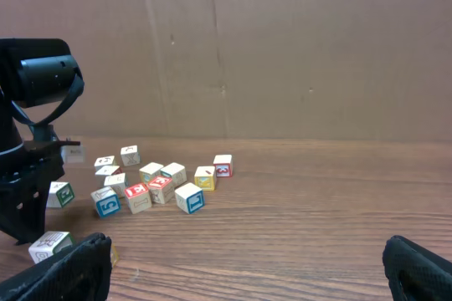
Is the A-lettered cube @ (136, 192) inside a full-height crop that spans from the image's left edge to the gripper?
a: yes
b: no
a
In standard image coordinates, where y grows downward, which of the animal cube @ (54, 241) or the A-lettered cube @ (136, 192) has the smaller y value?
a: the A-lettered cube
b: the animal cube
a
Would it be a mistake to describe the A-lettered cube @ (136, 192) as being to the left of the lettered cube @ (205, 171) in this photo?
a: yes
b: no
b
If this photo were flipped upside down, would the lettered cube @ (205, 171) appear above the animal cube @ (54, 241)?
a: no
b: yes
a
